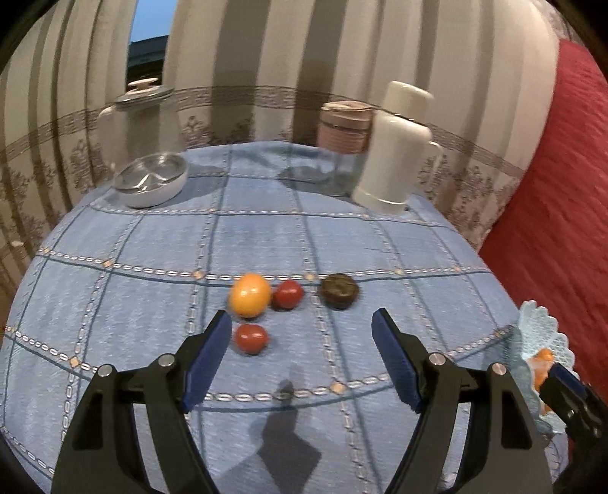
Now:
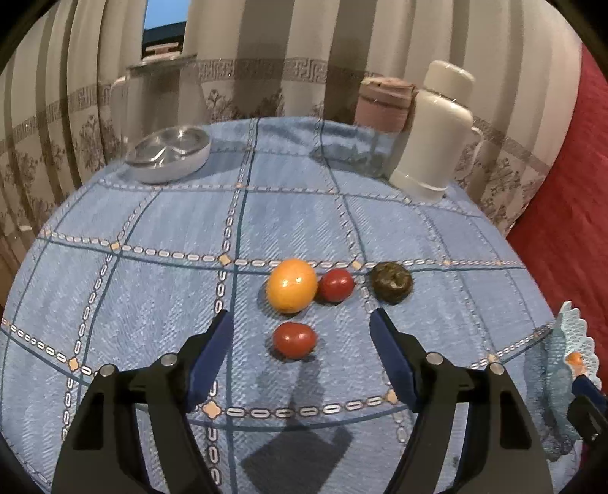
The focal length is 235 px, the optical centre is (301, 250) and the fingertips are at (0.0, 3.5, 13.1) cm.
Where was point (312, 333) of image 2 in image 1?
[266, 333]
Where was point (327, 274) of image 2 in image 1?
[280, 285]
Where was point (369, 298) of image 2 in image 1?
[320, 305]
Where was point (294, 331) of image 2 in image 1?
[251, 332]
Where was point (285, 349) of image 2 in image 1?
[243, 346]
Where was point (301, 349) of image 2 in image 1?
[256, 346]
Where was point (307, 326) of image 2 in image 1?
[261, 328]
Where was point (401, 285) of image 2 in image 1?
[346, 294]
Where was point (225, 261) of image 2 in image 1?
[198, 276]
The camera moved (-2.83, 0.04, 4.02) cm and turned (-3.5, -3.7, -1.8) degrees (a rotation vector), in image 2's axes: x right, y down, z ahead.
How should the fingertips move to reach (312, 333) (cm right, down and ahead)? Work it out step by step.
In image 1: (266, 333)
Lens distortion: too large to triangulate
Depth by eye ≈ 15.1 cm
Right of the camera ≈ 0.7 cm
Down from the camera ≈ 5.6 cm
From the fingertips = (right, down, depth) - fingertips = (0.7, 5.6, 15.1) - (0.0, 3.5, 13.1) = (0.7, 2.1, 2.0) cm
Would the fingertips close on that exact spot? no
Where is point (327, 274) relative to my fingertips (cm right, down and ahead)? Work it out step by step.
In image 1: (280, 285)
Lens distortion: small
Corrected for the turn = (280, 285) rotated by (3.5, 3.7, 1.8) degrees = (294, 270)
Disparity in x = 294 - 327 = -33 px
Pixels from centre = 294 - 301 = -7 px
Depth = (focal length * move right - pixels from centre * move ahead) / disparity = (235 * (-2.83) - (-7) * 4.02) / (-33) = (-665.05 - (-28.14)) / (-33) = -636.91 / (-33) = 19.3 cm
Right of the camera = (x - centre x) * depth / focal length = (327 - 301) * 19.3 / 235 = 2.1 cm
Down from the camera = (y - centre y) * depth / focal length = (274 - 250) * 19.3 / 235 = 2.0 cm
From the fingertips = (right, down, depth) - fingertips = (2.1, 2.0, 19.3) - (0.0, 3.5, 13.1) = (2.1, -1.5, 6.2) cm
Would the fingertips close on that exact spot? no
